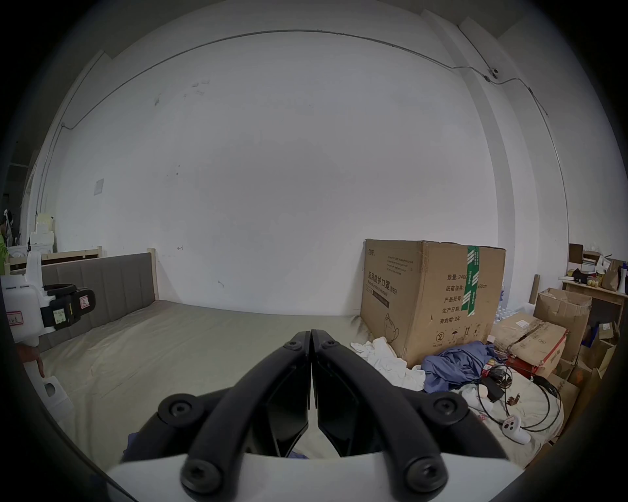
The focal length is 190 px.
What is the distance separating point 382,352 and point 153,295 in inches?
59.74

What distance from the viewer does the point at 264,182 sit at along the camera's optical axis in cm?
108.9

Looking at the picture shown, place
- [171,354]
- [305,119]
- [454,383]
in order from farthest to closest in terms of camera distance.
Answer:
1. [305,119]
2. [171,354]
3. [454,383]

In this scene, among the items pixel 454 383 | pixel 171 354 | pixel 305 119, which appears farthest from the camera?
pixel 305 119

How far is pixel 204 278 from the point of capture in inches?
43.65

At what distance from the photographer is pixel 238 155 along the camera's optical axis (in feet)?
3.50

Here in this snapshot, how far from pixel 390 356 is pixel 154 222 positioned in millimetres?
1691

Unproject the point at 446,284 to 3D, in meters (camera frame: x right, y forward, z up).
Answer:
(0.461, 0.539, -0.114)

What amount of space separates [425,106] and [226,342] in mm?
2151

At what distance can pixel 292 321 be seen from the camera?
1.03 meters

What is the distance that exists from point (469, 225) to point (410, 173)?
674 mm

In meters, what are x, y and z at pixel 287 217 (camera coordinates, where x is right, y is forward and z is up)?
(-0.164, 1.110, 0.209)

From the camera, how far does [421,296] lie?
1.777ft

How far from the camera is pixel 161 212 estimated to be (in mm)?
1060

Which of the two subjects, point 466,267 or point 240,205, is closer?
point 466,267

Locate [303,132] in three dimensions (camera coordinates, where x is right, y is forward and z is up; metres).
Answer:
(-0.070, 1.075, 0.792)

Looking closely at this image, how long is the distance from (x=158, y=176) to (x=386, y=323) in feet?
5.92

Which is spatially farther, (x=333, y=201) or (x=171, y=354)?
(x=333, y=201)

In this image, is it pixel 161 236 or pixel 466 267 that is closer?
pixel 466 267

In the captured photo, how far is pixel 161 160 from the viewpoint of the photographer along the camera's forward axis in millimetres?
1029

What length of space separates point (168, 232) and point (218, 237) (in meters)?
0.43

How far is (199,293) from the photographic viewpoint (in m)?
1.11

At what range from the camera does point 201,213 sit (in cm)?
108.1
